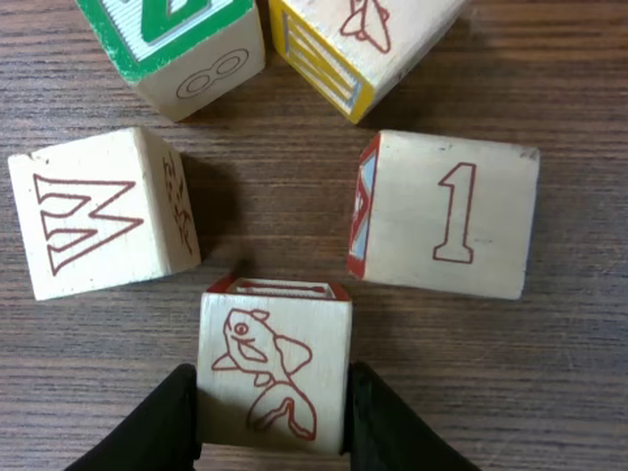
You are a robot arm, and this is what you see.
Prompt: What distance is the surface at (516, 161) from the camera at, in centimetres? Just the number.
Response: 8.3

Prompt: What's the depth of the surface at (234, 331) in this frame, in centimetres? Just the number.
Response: 8.2

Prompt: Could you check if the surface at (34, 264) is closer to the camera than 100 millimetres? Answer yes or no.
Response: yes

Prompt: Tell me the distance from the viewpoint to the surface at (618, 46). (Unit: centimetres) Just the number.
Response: 11.5

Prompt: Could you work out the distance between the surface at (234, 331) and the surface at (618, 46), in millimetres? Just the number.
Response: 119

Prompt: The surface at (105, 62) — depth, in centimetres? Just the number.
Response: 11.0

